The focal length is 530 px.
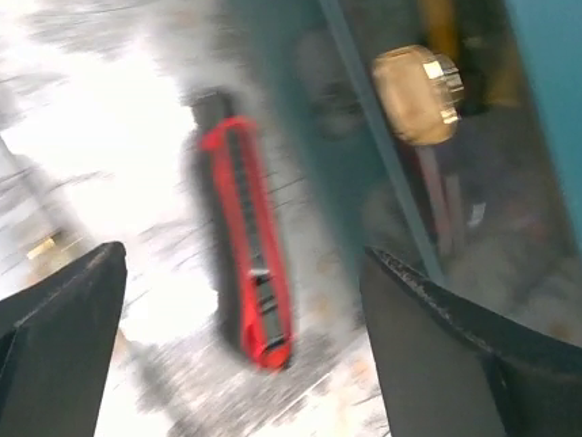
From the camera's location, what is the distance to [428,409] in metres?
0.100

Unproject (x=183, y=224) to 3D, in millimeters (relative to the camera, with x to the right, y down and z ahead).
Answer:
(-59, 3, 287)

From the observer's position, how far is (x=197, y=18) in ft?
0.923

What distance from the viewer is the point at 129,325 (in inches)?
10.82

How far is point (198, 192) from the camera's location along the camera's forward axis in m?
0.290

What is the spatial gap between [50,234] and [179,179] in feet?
0.235

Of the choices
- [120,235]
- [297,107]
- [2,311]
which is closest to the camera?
[2,311]

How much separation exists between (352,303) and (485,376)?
11.12 inches

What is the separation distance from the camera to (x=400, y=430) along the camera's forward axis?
117mm

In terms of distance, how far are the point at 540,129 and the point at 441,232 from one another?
7.9 cm

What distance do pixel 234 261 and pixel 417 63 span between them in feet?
0.506

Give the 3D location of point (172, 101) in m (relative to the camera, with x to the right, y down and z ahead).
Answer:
(-0.063, -0.063, 0.278)

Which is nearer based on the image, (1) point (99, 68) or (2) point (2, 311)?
(2) point (2, 311)

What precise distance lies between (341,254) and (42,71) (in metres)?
0.206

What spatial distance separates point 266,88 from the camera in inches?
12.14

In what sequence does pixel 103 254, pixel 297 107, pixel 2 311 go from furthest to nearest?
pixel 297 107
pixel 103 254
pixel 2 311

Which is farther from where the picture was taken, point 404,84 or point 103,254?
point 404,84

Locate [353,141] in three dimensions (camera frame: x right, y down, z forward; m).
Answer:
(0.040, -0.050, 0.346)

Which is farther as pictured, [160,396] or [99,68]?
[160,396]

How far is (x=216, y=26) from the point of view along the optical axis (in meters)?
0.288

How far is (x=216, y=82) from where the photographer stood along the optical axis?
0.954ft

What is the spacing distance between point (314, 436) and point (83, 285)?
0.273m

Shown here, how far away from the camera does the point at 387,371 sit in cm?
12.7
